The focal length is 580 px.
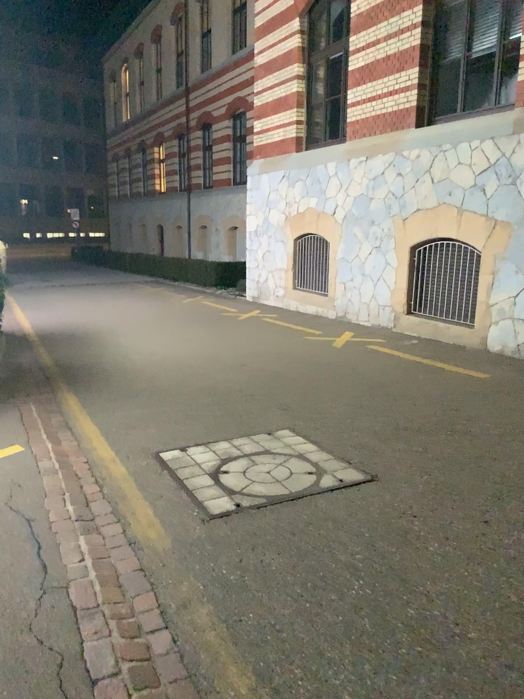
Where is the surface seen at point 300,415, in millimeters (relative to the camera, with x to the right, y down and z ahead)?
(320, 596, 4754)

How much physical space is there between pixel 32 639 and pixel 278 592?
97 cm

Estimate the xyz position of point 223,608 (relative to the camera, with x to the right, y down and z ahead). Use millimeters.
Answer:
(-151, 1087, 2377)

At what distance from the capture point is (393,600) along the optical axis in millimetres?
2414

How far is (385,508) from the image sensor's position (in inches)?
126

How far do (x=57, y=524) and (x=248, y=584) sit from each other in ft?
3.63

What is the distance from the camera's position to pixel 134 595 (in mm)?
2439

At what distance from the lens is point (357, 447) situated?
407 cm

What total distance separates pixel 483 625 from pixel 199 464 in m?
2.03

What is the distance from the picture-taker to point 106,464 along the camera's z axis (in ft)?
12.7

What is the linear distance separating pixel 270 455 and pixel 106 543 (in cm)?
138

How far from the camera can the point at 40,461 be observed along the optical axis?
3.85m

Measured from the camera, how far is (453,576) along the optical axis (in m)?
2.57

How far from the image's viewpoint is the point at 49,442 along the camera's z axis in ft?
13.8

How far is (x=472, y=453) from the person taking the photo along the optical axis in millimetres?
3969

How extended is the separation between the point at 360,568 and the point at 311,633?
19.6 inches

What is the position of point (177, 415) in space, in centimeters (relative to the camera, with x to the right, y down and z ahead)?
(-68, 60, 477)
